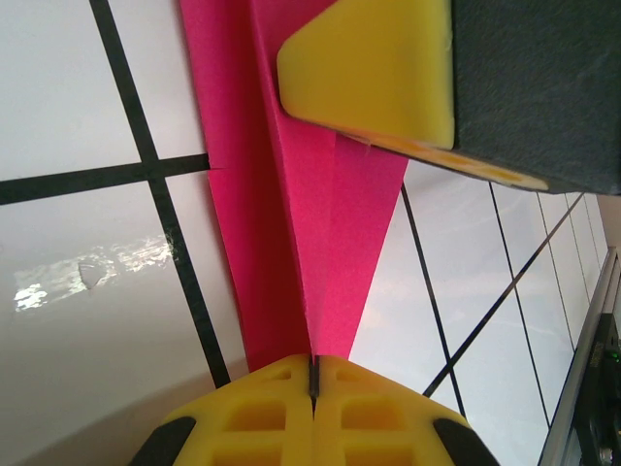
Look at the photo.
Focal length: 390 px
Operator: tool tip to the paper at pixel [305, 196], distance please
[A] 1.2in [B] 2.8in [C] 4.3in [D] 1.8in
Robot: D
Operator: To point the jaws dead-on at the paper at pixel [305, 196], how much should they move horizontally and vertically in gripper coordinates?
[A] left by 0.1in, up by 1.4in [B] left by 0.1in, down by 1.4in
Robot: A
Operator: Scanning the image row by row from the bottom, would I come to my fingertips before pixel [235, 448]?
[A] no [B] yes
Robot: A
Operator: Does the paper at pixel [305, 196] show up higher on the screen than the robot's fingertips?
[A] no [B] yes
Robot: B
